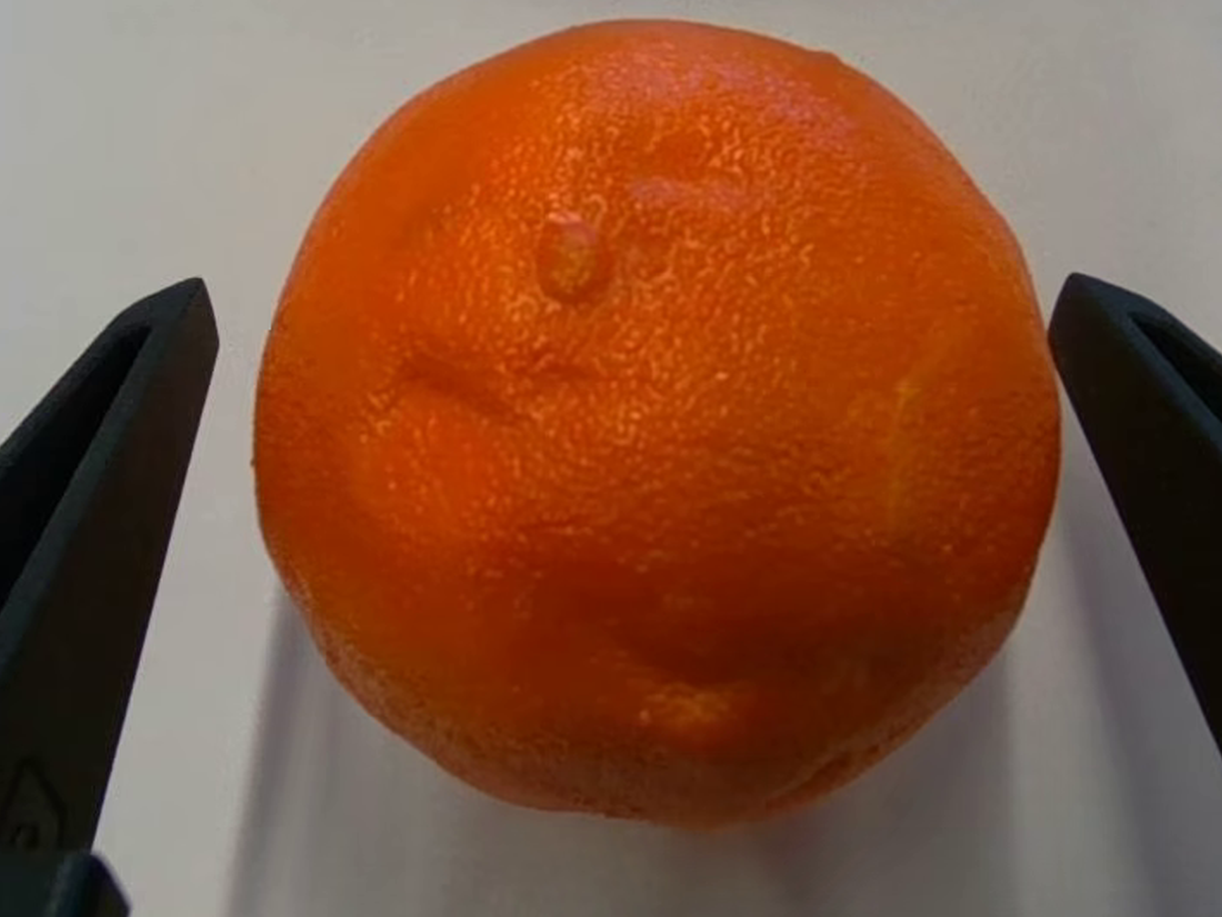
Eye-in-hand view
sensor-to-orange distance	8 centimeters.
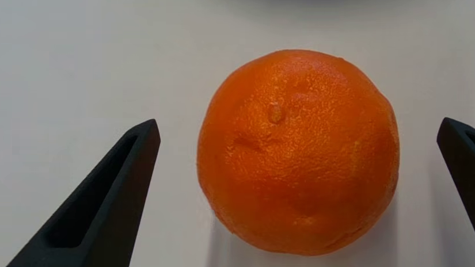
sensor-to-orange distance	11 centimeters.
